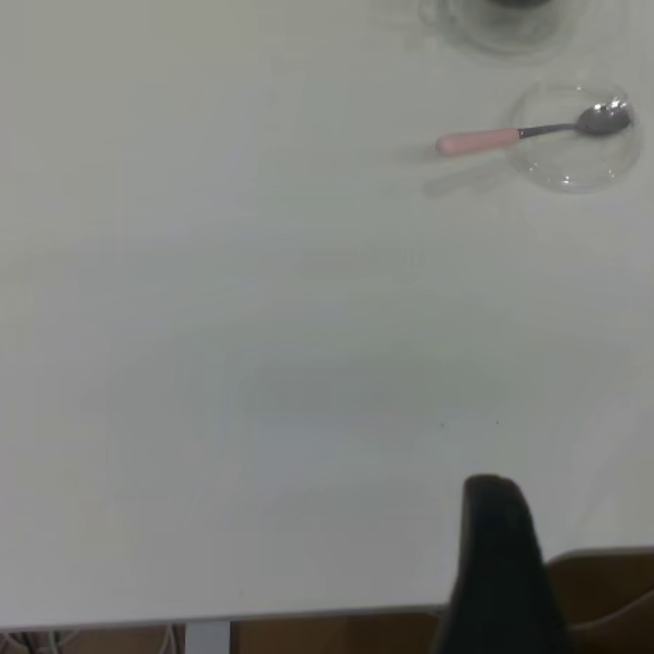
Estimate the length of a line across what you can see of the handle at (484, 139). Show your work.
Actual span ≈ 5.6 cm
Opposite edges: (436, 148), (519, 133)
Span in pixels = √((519 − 436)² + (148 − 133)²) = 84 px
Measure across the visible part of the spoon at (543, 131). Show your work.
Actual span ≈ 13.3 cm
Opposite edges: (439, 153), (629, 114)
Span in pixels = √((629 − 439)² + (153 − 114)²) = 194 px
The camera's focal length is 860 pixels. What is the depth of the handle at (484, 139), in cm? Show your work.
Depth = focal length × actual span ÷ span in pixels = 860 × 5.6 ÷ 84 = 57.3 cm
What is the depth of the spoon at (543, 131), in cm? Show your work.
Depth = focal length × actual span ÷ span in pixels = 860 × 13.3 ÷ 194 = 59.0 cm
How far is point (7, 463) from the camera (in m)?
0.492
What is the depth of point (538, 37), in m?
0.620
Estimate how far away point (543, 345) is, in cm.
51.7
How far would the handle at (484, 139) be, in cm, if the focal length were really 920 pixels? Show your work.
Depth = focal length × actual span ÷ span in pixels = 920 × 5.6 ÷ 84 = 61.3 cm
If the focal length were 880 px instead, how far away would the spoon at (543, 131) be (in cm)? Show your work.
Depth = focal length × actual span ÷ span in pixels = 880 × 13.3 ÷ 194 = 60.3 cm
